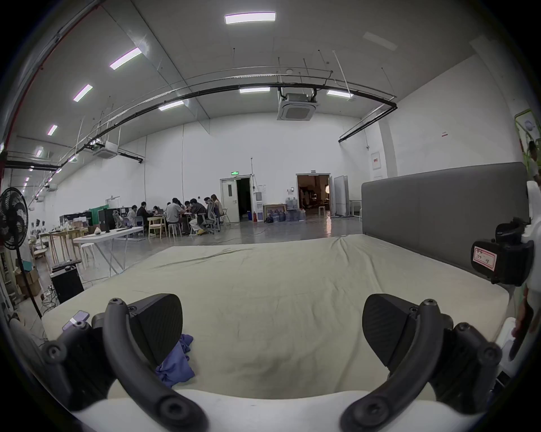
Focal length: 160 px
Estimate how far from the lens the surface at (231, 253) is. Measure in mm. In this image, the depth of the surface at (231, 253) is roughly 1188 mm.
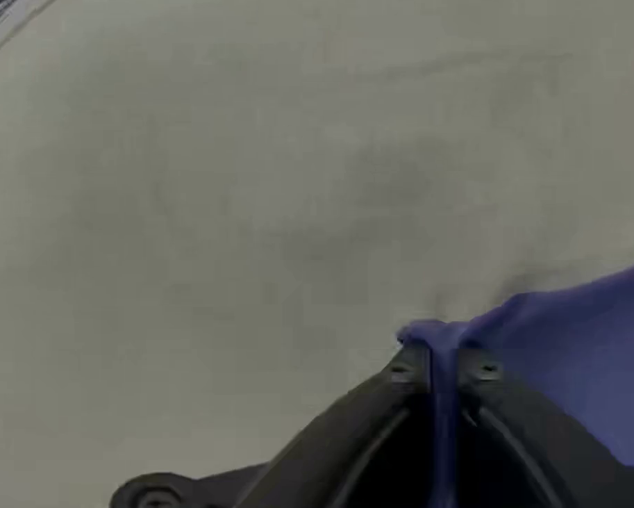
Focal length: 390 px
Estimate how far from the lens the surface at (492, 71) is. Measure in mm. In this image, the depth of the surface at (492, 71) is roughly 194 mm.
